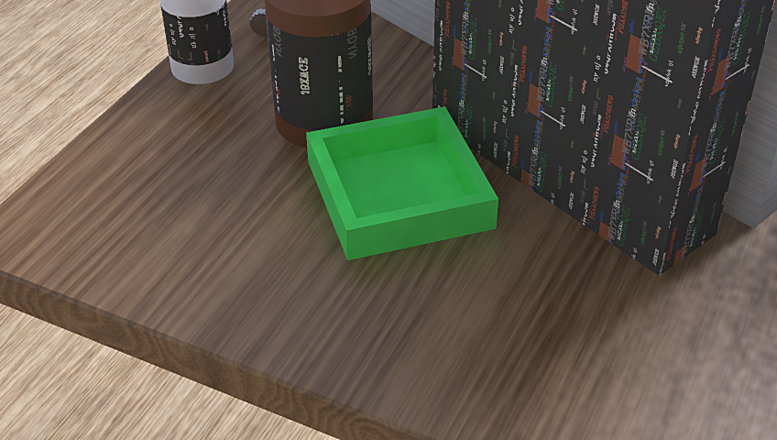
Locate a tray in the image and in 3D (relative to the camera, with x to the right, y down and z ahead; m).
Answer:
(400, 182), at (0.007, -0.022, 0.676)

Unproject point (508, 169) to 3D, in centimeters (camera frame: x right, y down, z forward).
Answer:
(7.2, -3.1, 68.3)

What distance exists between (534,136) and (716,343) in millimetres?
155

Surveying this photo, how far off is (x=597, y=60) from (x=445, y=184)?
0.439 ft

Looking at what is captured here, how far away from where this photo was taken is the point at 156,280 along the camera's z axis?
2.035 ft

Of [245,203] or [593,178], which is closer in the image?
[593,178]

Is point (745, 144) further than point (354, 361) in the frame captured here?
Yes

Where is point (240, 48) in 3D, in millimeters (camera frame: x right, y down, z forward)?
(-103, -120, 791)

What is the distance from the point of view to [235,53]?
786 mm

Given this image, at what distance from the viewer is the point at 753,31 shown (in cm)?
54.3

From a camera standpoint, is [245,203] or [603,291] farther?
[245,203]

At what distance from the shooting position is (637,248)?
62.3 cm

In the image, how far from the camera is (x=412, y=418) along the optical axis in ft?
1.801

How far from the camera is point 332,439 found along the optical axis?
1676mm

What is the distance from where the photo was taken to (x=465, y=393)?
0.560 m

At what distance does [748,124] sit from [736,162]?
0.028 metres

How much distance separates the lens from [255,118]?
0.730 m

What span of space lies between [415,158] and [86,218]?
0.653 feet
